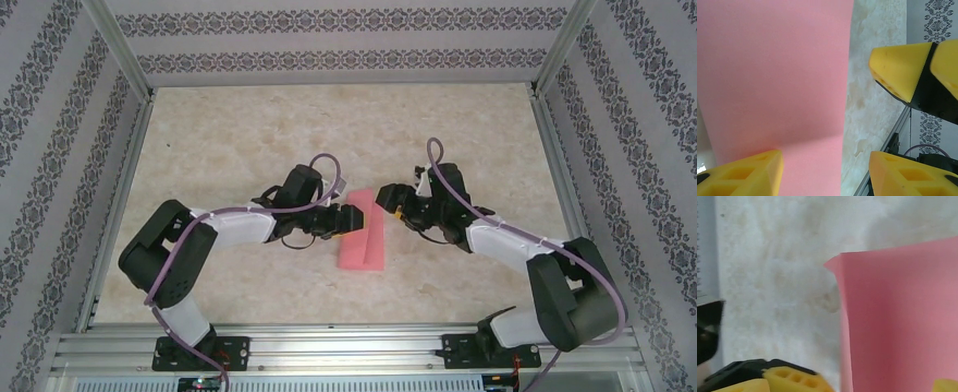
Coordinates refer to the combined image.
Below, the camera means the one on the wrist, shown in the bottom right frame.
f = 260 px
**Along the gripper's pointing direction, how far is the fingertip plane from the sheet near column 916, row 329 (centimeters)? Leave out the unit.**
8.0

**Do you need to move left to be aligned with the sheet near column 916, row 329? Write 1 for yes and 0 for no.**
0

